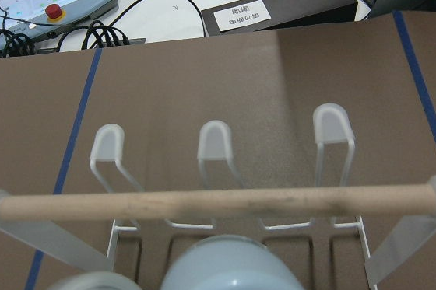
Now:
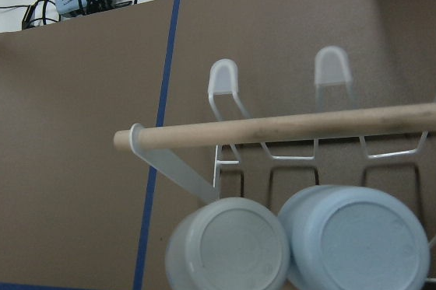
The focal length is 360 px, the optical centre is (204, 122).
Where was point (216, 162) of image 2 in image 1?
[114, 228]
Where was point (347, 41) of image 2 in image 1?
[255, 110]
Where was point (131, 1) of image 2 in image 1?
[55, 49]
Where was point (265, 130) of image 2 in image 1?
[134, 207]
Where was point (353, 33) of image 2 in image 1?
[261, 103]
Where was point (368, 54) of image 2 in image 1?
[273, 123]
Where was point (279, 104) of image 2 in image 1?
[187, 168]
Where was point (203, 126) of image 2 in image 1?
[71, 198]
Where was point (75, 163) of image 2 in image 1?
out of view
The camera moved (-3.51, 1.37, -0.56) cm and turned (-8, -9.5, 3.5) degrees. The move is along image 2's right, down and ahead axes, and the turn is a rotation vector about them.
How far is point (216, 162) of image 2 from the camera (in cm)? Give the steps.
Match in image 1: (114, 228)
Lens distortion: small
Corrected for the turn = (114, 228) rotated by (8, 9.5, -3.5) degrees = (182, 176)
Shift in x = 182 - 216 = -34 px
Pixels from centre = 182 - 204 = -22 px
Depth = (focal length * move right - pixels from centre * move ahead) / shift = (360 * (-3.51) - (-22) * (-0.56)) / (-34) = (-1263.6 - 12.32) / (-34) = -1275.92 / (-34) = 37.5 cm
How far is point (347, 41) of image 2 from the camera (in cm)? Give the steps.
Match in image 1: (255, 110)
Lens distortion: small
Corrected for the turn = (255, 110) rotated by (8, 9.5, -3.5) degrees = (317, 52)
Shift in x = 317 - 347 = -30 px
Pixels from centre = 317 - 204 = 113 px
Depth = (focal length * move right - pixels from centre * move ahead) / shift = (360 * (-3.51) - 113 * (-0.56)) / (-30) = (-1263.6 - (-63.28)) / (-30) = -1200.32 / (-30) = 40.0 cm
